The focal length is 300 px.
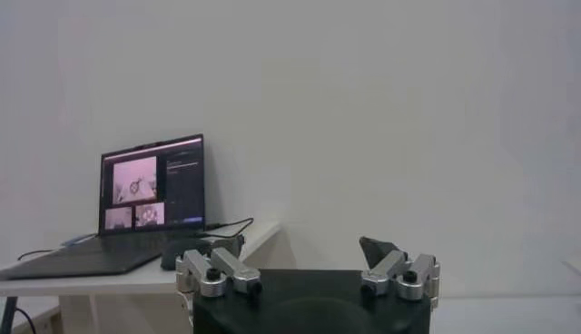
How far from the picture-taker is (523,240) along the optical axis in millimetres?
602

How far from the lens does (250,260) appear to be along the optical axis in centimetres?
78.3

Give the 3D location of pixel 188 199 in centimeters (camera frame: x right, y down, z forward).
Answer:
(-26.9, 8.0, 77.4)

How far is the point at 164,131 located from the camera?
0.850 m

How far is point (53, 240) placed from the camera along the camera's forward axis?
0.988 metres

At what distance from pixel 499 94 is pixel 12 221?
1522 mm

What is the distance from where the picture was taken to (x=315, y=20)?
0.712 meters

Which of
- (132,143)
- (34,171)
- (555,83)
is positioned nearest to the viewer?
(555,83)

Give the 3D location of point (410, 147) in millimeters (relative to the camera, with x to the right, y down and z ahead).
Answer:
(263, -46, 659)

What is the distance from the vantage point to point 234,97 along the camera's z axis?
781 millimetres

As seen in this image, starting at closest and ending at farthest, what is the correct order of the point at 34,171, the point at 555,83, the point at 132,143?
1. the point at 555,83
2. the point at 132,143
3. the point at 34,171

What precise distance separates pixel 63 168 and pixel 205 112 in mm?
562

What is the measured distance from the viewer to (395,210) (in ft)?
2.207

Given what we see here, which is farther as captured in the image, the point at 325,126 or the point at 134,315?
the point at 134,315

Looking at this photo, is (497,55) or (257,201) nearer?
(497,55)

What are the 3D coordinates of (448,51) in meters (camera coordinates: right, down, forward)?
(0.333, -0.249, 0.632)

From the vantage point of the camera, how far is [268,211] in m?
0.763

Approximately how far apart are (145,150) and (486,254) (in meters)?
0.880

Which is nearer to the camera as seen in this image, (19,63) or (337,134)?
(337,134)

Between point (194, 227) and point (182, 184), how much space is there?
0.118 metres

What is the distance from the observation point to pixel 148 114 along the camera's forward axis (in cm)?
86.4

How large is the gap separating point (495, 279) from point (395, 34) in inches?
22.29

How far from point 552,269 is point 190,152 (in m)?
0.850
